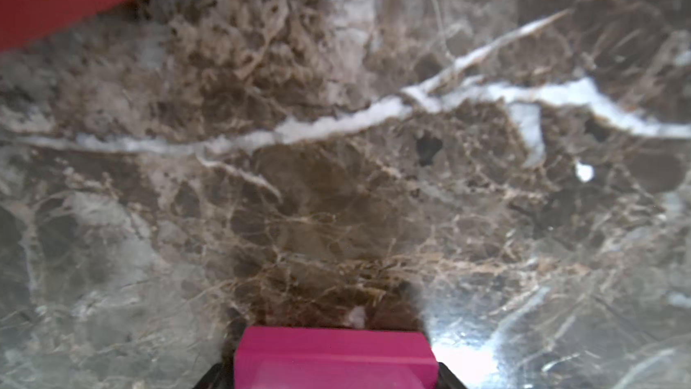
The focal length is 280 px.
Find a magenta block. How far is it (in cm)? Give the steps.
Pixel: (324, 384)
Edges: (234, 383), (434, 386)
Span in pixels = sqrt((434 - 234)**2 + (386 - 383)**2) = 200 px
Real span ~ 6.0 cm
Distance from the camera = focal length * real span / span in pixels = 280 * 6.0 / 200 = 8.4 cm
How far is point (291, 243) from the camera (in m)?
0.088
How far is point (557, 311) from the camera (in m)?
0.095
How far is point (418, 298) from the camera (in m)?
0.093
